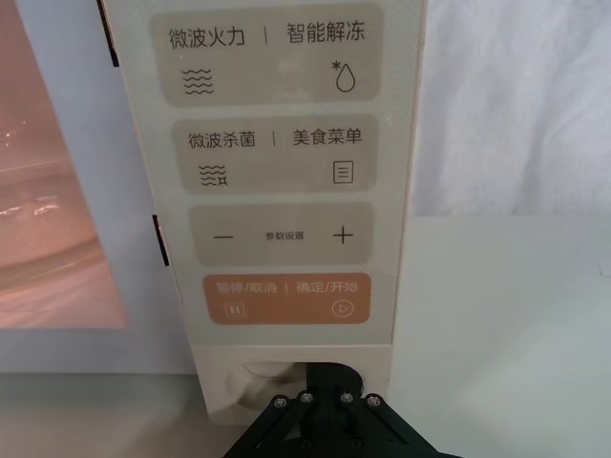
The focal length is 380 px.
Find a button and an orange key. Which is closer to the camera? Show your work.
Button: pixel (250, 382), depth ≈ 15.9 cm
Orange key: pixel (287, 298), depth ≈ 13.5 cm
Depths: 13.5 < 15.9
Answer: orange key
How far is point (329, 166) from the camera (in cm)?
11.1
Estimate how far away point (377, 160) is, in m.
0.110
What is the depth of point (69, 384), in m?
0.208
